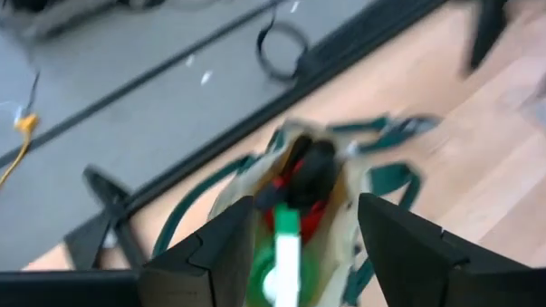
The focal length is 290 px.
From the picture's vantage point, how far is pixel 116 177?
1424 mm

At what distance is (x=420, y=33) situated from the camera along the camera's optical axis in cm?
50.7

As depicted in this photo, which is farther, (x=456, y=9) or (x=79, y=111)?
(x=79, y=111)

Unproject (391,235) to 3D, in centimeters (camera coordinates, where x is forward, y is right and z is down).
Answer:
(8.1, 3.3, 2.3)

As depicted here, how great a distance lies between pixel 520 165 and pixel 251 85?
1.335 meters

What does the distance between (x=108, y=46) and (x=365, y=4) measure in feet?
5.320

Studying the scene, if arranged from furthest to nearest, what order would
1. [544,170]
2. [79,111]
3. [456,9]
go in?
[79,111] → [456,9] → [544,170]

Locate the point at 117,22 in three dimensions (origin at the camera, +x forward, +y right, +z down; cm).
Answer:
(192.5, -102.4, -86.3)

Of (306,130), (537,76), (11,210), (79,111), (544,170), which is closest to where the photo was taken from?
(306,130)

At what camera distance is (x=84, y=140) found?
153.9cm

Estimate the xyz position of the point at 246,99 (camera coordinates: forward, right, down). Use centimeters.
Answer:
(154.8, -13.8, -28.6)

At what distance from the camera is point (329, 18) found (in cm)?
176.4

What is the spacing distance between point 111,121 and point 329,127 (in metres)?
1.486

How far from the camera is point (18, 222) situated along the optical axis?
136.9 centimetres

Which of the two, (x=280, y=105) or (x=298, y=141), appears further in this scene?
(x=280, y=105)

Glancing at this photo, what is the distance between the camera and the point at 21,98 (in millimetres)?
1717

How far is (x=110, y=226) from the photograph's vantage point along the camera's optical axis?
385mm

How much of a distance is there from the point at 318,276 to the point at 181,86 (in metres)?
1.560

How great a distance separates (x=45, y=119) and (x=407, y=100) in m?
1.885

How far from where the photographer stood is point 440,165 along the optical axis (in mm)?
400

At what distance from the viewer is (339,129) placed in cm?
43.3

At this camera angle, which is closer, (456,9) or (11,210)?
(456,9)

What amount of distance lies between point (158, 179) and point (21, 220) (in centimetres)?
142.6
